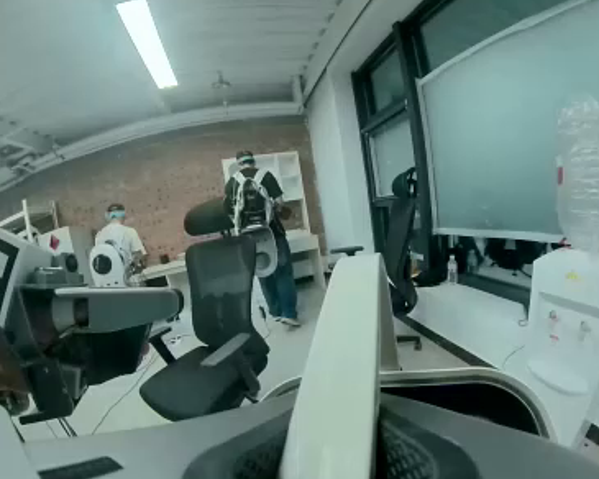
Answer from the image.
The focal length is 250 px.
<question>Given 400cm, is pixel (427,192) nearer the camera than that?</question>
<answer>yes</answer>
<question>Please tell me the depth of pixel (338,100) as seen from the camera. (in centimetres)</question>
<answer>261.9cm</answer>
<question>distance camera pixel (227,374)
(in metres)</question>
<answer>1.025m</answer>
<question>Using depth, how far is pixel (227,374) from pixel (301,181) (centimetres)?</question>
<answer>286.6cm</answer>
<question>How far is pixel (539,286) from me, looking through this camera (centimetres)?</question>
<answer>56.4cm</answer>
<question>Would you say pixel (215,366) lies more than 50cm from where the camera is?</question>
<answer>yes</answer>
